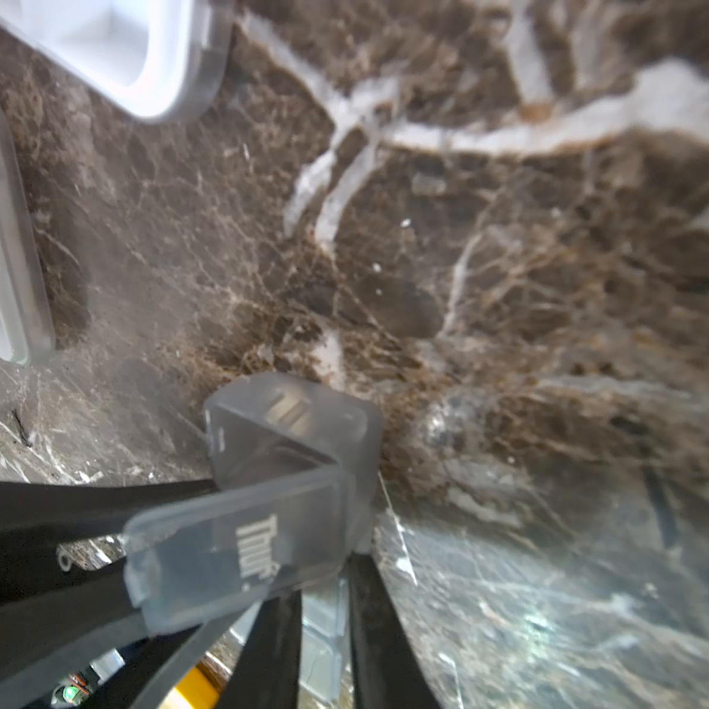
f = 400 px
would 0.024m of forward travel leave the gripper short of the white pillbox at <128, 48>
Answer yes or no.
yes
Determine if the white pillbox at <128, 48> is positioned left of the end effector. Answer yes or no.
yes
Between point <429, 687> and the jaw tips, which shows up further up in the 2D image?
the jaw tips
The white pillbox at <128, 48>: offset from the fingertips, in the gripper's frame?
left by 0.042m, up by 0.104m and forward by 0.037m
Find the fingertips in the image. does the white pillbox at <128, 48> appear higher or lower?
higher
